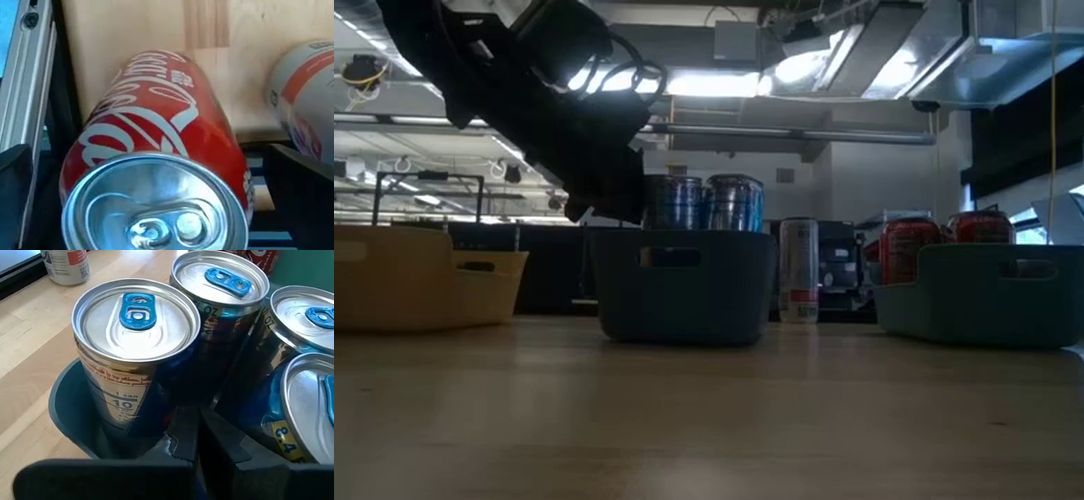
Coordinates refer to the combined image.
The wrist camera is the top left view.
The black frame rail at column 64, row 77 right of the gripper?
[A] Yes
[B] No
[B] No
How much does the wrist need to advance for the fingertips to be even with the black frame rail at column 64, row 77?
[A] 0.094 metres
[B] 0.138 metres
[A] 0.094 metres
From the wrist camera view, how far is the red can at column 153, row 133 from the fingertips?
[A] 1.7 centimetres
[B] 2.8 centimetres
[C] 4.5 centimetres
[A] 1.7 centimetres
